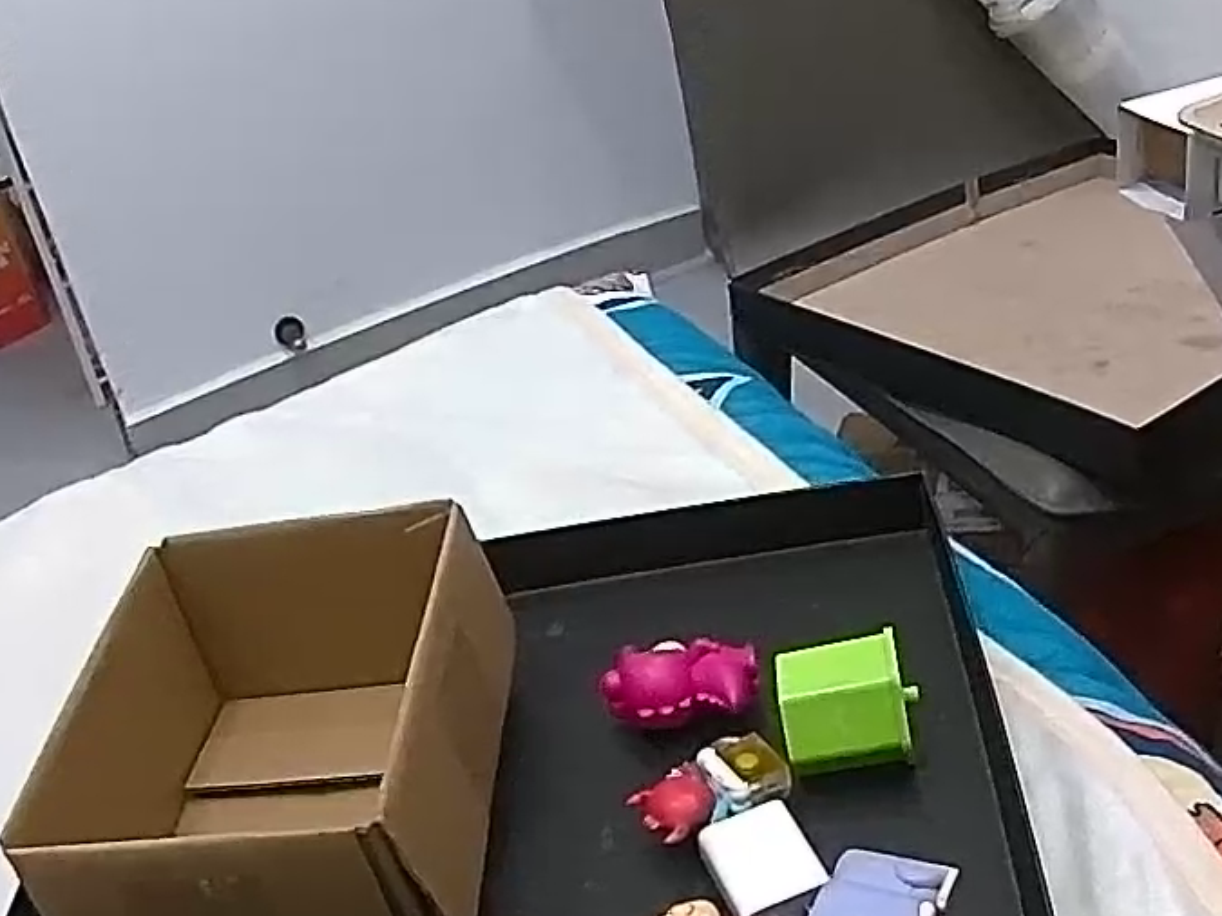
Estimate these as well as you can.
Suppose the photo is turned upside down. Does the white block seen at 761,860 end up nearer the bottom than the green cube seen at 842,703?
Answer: no
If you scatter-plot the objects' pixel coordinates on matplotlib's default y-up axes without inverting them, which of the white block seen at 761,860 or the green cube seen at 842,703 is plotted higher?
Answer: the white block
